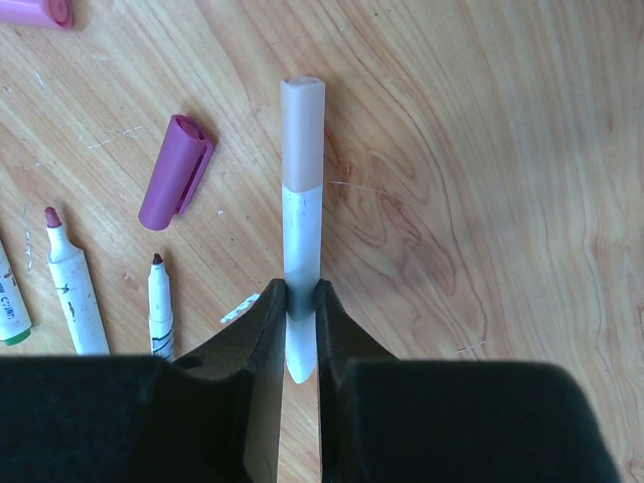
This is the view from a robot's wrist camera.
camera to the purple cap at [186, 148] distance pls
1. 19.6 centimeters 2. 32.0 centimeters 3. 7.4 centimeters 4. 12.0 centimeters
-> 4.
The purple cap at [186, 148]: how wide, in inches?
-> 0.6 inches
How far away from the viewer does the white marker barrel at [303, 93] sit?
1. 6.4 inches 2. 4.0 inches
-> 2.
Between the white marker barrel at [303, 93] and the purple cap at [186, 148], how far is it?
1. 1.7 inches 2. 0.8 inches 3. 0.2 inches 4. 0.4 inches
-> 1.
